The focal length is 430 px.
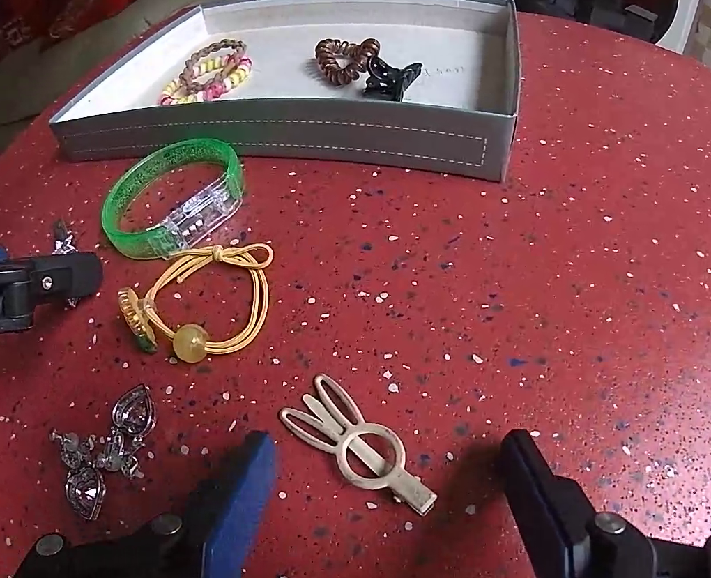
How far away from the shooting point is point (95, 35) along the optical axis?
0.783 metres

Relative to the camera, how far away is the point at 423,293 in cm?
15.6

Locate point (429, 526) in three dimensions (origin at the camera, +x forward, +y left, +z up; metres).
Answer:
(0.108, -0.021, -0.068)

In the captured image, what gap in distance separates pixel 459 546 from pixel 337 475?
1.67 inches

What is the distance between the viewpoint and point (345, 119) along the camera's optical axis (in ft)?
0.599

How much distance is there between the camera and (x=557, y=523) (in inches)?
2.65

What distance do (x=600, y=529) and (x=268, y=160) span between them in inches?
8.27

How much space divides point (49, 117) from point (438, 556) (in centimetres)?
48.5

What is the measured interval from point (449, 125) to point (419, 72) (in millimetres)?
87

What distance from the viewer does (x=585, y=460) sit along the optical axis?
0.113m

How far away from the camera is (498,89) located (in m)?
0.234

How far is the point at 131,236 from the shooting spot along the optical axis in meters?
0.172

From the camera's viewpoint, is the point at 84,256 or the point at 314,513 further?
the point at 84,256

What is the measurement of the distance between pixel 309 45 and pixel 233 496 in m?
0.321

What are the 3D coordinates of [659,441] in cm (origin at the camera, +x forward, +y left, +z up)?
(11.1, -10.2, -5.0)

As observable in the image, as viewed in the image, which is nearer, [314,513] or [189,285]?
[314,513]

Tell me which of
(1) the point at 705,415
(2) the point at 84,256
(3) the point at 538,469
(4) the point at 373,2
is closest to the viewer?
(3) the point at 538,469

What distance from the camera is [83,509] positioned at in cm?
11.3

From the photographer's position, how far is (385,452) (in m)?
0.122

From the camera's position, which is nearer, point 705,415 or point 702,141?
point 705,415

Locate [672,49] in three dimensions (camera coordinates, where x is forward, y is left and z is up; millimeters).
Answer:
(819, -862, 709)

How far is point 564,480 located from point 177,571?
0.083 m

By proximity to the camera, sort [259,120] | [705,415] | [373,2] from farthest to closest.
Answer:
[373,2] → [259,120] → [705,415]
